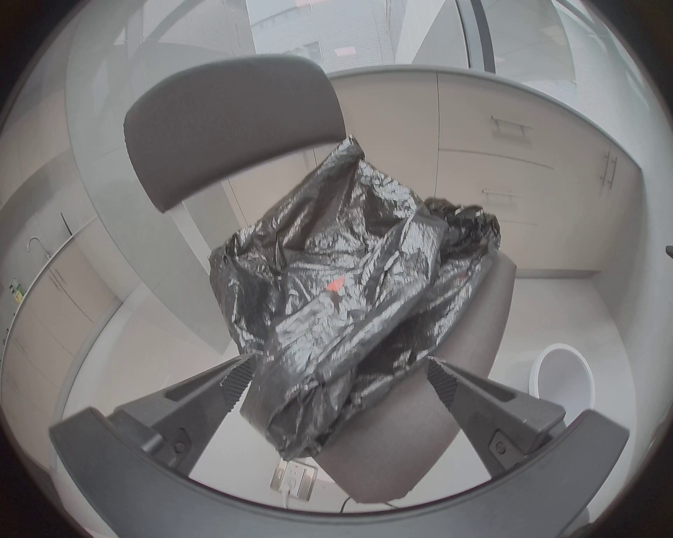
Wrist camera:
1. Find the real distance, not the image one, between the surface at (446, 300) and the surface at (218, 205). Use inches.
30.7 in
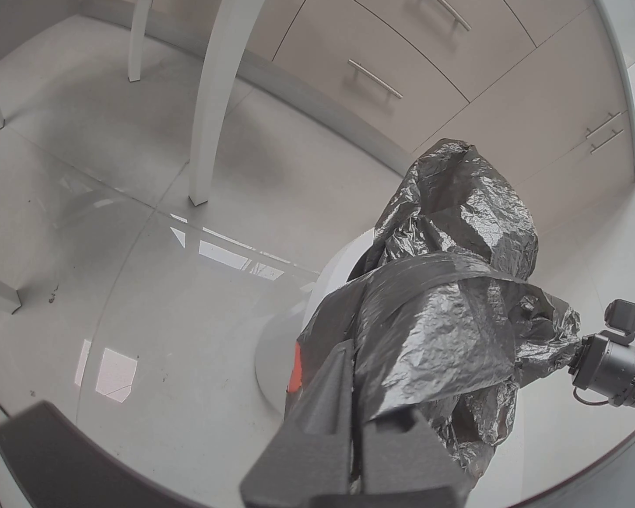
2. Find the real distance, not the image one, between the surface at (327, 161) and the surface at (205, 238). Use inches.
14.5 in
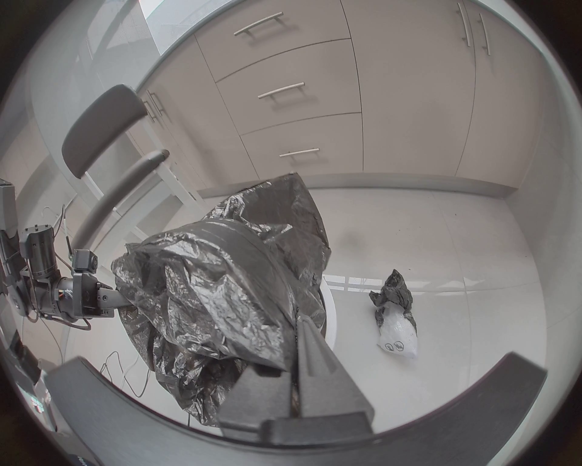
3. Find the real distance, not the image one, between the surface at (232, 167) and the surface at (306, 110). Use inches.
16.9 in
